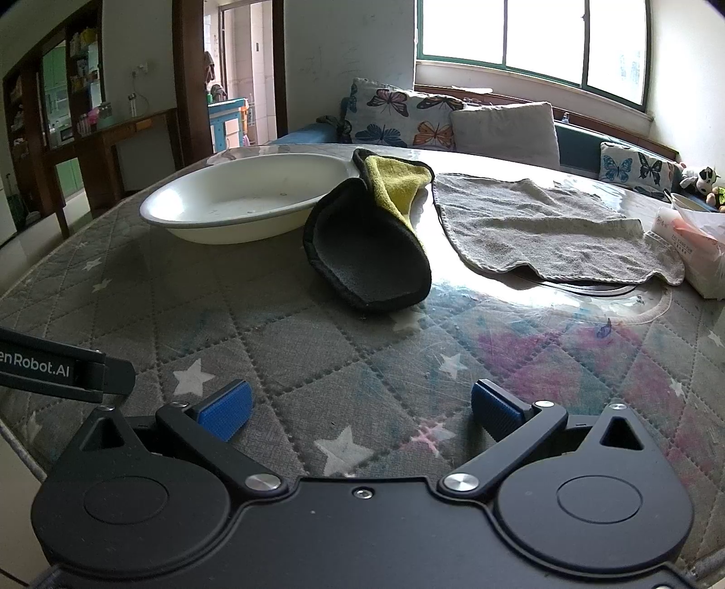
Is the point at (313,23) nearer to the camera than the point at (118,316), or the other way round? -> point at (118,316)
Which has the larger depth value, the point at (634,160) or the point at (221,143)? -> point at (221,143)
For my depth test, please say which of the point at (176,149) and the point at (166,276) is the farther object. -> point at (176,149)
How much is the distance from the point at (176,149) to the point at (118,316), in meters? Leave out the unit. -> 2.46
